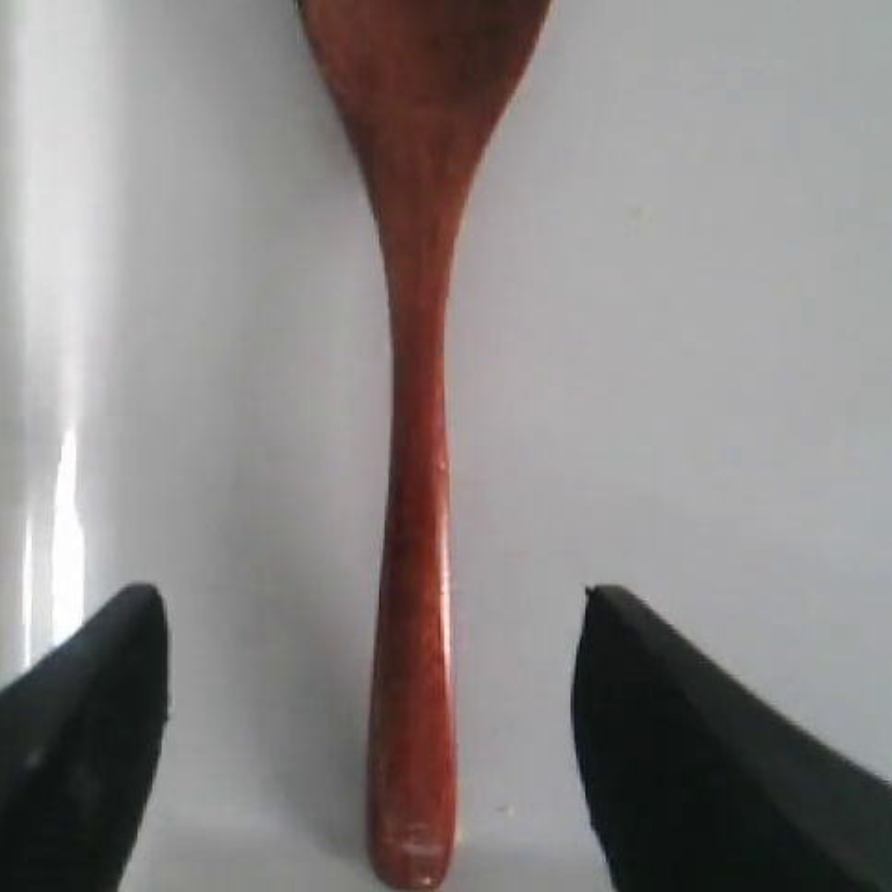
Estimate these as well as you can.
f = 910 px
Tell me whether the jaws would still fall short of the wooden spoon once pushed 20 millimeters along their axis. Yep.
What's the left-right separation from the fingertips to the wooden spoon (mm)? 7 millimeters right.
